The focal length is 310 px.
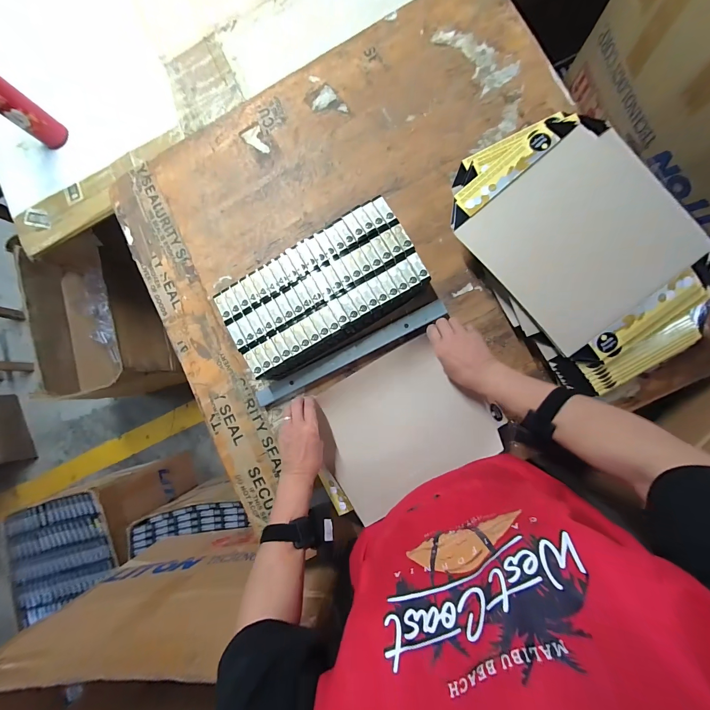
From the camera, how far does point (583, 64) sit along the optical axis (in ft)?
2.59

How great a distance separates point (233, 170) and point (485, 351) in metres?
0.61

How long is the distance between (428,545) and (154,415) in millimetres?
1536

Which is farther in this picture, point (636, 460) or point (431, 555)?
point (636, 460)

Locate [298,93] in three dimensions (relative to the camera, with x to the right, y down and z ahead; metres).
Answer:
(-0.116, -0.535, 0.630)

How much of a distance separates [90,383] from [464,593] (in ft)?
4.95

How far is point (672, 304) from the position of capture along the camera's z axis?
1.520ft

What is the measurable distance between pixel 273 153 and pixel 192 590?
0.88m

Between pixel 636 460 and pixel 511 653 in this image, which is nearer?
pixel 511 653

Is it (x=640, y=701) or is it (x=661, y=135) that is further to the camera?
(x=661, y=135)

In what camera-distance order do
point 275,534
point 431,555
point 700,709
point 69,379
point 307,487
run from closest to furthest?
point 700,709, point 431,555, point 275,534, point 307,487, point 69,379

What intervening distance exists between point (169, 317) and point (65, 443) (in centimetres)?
141.5

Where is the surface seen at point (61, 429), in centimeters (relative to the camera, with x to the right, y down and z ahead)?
(-143.1, 36.2, 149.9)

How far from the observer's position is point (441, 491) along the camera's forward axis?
1.432 ft

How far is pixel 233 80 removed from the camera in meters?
0.69

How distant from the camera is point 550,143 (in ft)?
1.58

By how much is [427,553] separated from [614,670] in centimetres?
14.4

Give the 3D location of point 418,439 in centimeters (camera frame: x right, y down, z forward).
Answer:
(13.0, 17.3, 63.2)

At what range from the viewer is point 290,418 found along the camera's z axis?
50.9cm

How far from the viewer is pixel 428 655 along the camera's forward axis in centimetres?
20.5

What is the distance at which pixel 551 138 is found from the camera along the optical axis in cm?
48.1

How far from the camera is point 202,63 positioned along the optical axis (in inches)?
27.40

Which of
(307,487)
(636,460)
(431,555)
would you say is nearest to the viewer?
(431,555)
